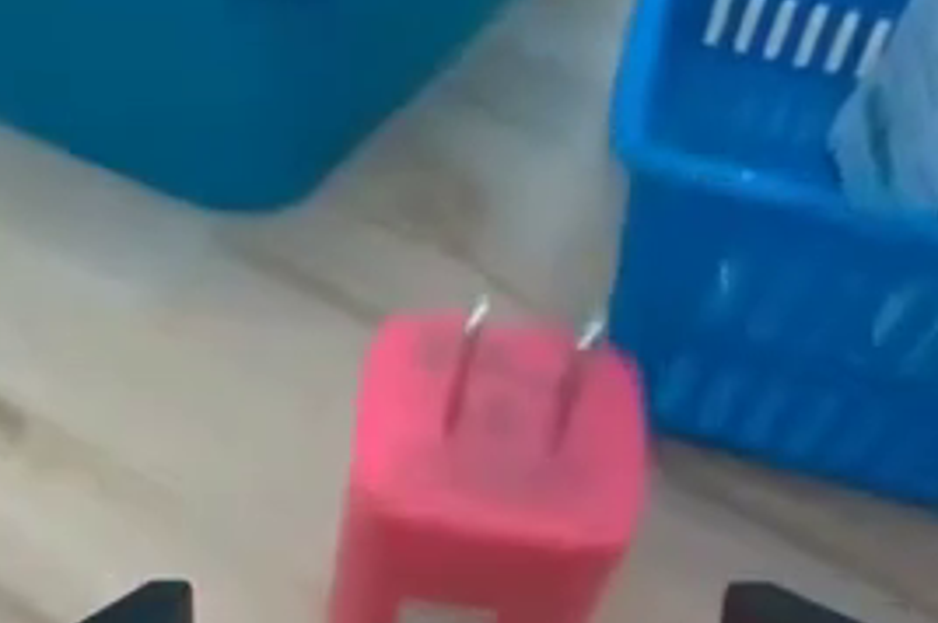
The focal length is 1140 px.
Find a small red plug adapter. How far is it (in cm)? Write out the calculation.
Position in the image: (495, 505)
Opposite edges: (348, 487), (636, 527)
Apparent span = √((636 − 348)² + (527 − 487)²) = 291 px
True span ≈ 3.2 cm
Depth = focal length × true span ÷ apparent span = 1140 × 3.2 ÷ 291 = 12.5 cm
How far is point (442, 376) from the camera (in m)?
0.14
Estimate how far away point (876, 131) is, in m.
0.23
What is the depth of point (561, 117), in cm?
25.4
